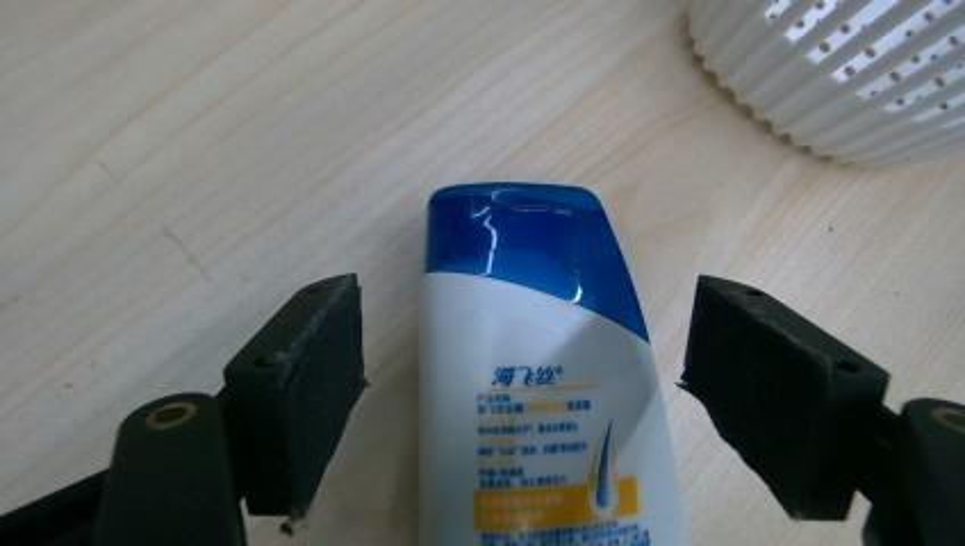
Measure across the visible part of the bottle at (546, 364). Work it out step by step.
True span ≈ 5.1 cm
Edge pixels: (422, 364), (654, 364)
Span in the image = 654 - 422 = 232 px
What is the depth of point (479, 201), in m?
0.109
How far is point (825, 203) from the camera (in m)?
0.158
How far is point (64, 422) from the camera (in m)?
0.122
